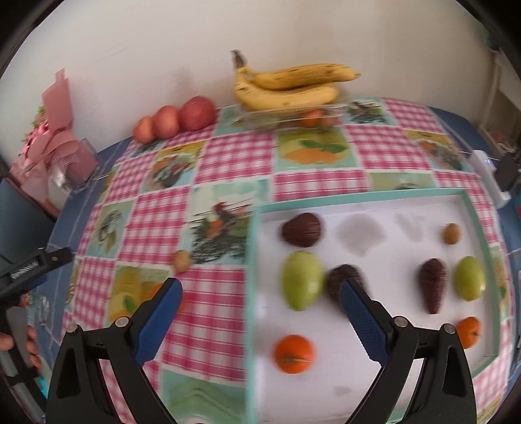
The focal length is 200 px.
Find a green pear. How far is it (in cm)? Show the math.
Position in the image: (303, 280)
Opposite edges: (280, 282), (324, 278)
Size in the image = √((324 - 280)² + (282 - 278)²) = 44 px
True size ≈ 3.7 cm
Depth = focal length × true size / size in the image = 200 × 3.7 / 44 = 16.8 cm
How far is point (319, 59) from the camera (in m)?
0.288
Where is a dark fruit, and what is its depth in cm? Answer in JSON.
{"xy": [339, 277], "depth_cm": 15.1}
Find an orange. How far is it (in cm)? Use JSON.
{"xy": [295, 354], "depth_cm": 12.8}
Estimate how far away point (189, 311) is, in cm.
19.5
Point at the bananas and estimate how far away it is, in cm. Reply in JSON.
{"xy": [287, 86], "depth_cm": 26.7}
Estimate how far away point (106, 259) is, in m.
0.256
